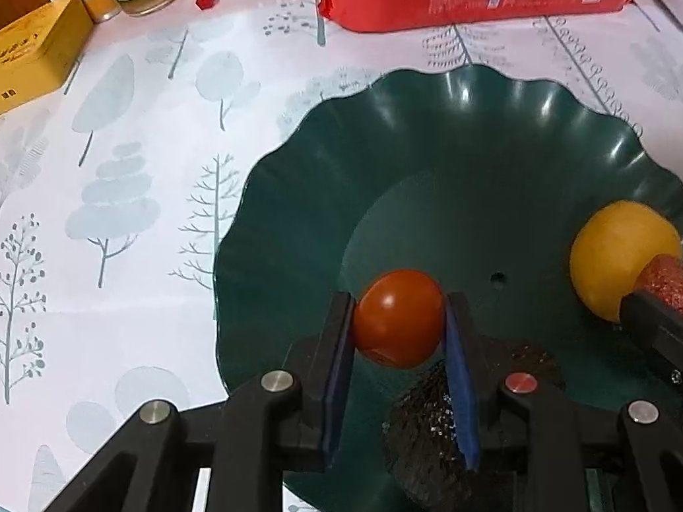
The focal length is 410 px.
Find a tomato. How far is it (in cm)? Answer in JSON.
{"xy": [400, 317], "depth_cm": 10.4}
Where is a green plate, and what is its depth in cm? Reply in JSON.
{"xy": [469, 177], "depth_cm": 20.9}
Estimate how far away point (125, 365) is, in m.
0.160
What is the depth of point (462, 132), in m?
0.219
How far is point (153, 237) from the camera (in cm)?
19.5
